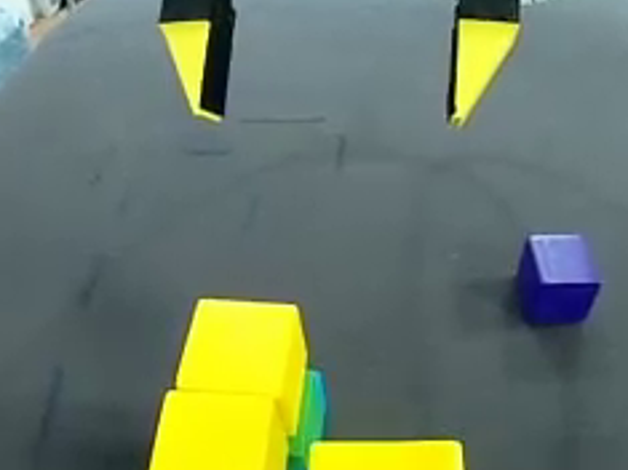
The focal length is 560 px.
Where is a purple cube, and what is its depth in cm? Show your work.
Position in the image: (557, 263)
Edge pixels: (558, 236), (558, 321)
Apparent size = 321 - 236 = 85 px
True size ~ 4.0 cm
Depth = focal length * true size / apparent size = 560 * 4.0 / 85 = 26.4 cm
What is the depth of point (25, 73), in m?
0.432
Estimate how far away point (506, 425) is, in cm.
23.2
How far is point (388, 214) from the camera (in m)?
0.309
